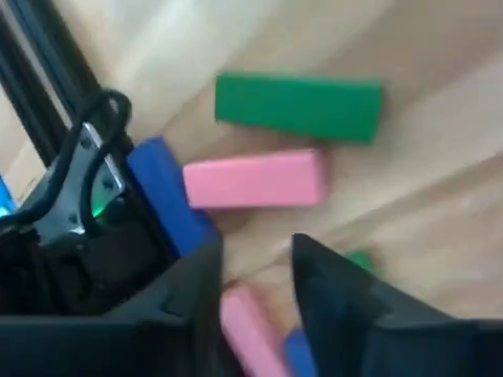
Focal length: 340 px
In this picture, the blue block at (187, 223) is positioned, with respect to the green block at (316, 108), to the left.
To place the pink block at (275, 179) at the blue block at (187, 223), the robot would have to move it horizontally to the left in the image.
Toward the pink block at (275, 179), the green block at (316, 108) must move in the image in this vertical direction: down.
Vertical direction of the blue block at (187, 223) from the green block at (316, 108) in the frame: down
